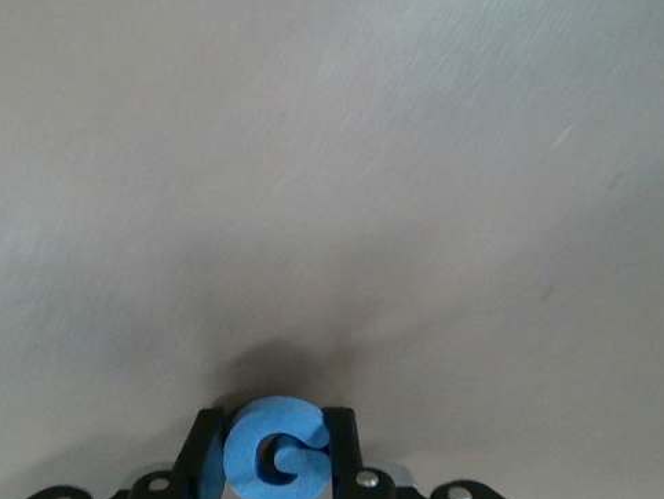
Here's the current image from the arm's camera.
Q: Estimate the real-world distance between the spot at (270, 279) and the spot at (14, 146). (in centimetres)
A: In the real scene, the spot at (270, 279) and the spot at (14, 146) are separated by 8.4 centimetres, point to point.
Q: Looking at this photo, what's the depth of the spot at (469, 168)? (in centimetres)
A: Seen from the camera, the spot at (469, 168) lies at a depth of 15.2 centimetres.
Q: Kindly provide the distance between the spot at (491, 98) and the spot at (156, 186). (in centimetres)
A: The distance of the spot at (491, 98) from the spot at (156, 186) is about 9.8 centimetres.
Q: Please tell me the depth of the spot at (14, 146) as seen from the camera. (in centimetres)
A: From the viewpoint of this photo, the spot at (14, 146) is 15.1 centimetres away.
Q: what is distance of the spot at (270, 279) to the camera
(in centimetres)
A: The spot at (270, 279) appears at a camera distance of 15.6 centimetres.
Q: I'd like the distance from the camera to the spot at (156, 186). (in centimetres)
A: The distance from the camera to the spot at (156, 186) is 15.2 centimetres.
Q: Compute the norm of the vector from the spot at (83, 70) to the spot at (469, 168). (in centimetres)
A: Between the spot at (83, 70) and the spot at (469, 168), the distance is 11.3 centimetres.
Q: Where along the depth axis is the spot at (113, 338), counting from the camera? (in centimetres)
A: Looking through the camera, the spot at (113, 338) is about 15.8 centimetres away.
